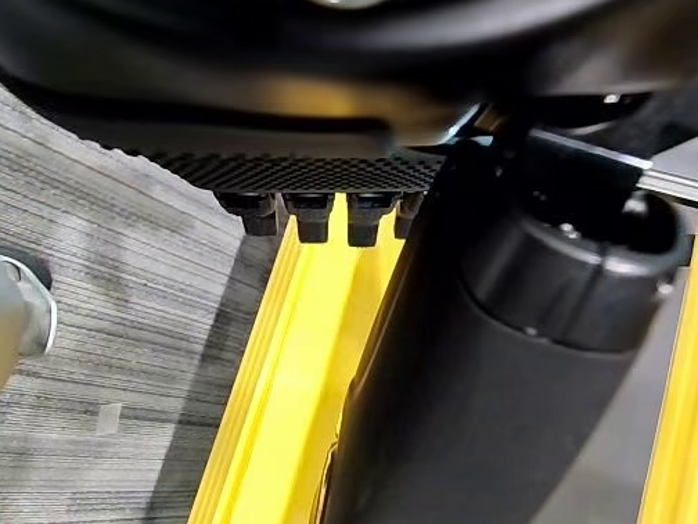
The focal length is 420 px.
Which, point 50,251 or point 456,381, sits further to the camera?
point 50,251

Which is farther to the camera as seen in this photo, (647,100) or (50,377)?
(50,377)

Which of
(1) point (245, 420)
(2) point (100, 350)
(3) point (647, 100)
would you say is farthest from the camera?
(2) point (100, 350)

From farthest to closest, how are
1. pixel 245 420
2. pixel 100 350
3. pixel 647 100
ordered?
pixel 100 350 → pixel 245 420 → pixel 647 100

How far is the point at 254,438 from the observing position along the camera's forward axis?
450 millimetres

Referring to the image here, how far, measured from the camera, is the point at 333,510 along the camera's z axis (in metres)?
0.076

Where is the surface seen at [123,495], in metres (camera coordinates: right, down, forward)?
(-0.305, 0.317, 0.552)

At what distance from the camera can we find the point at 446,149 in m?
0.068

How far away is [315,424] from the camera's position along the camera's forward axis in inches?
20.03

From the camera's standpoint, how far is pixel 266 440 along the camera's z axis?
0.461m

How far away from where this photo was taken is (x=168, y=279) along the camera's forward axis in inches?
22.87

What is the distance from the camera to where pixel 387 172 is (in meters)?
0.083

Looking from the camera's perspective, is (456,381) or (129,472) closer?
(456,381)

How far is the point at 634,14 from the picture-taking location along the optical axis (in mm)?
43

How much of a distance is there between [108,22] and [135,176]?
0.569 metres

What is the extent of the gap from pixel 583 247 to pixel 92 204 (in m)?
0.586

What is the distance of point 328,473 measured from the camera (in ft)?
0.263

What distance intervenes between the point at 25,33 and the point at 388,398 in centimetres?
6.6

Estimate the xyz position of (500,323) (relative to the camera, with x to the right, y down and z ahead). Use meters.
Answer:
(0.020, 0.008, 0.056)

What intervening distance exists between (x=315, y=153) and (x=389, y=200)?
0.248 ft

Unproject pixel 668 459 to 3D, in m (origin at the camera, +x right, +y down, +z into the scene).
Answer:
(0.120, 0.074, 0.156)

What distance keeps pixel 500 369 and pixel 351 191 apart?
0.052 metres

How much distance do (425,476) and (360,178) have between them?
0.183 ft
